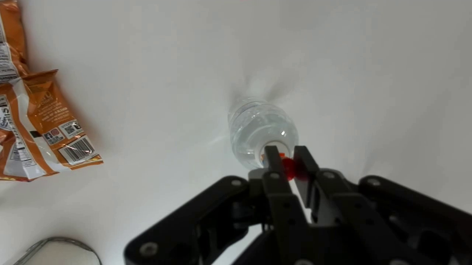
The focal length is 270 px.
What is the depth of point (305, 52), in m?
0.379
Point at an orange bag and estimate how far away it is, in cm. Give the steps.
Pixel: (48, 148)
Endpoints: (28, 75), (52, 174)
Span in pixels = √((52 − 28)² + (174 − 75)²) = 102 px
Actual span ≈ 12.9 cm
Distance from the camera = focal length × actual span / span in pixels = 270 × 12.9 / 102 = 34.1 cm
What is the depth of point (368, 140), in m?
0.412
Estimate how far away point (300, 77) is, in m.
0.386
